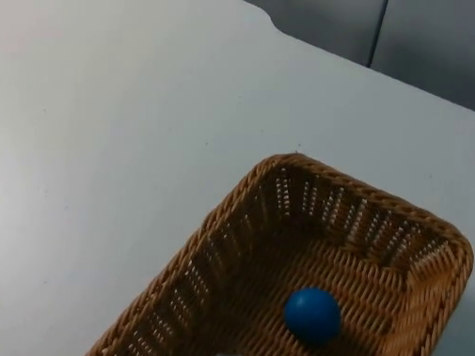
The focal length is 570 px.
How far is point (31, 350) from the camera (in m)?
0.49
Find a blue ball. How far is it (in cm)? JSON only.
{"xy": [312, 314], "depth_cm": 45.2}
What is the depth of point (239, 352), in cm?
47.5
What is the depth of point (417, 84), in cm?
75.3
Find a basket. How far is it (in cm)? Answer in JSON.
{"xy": [300, 224], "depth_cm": 55.3}
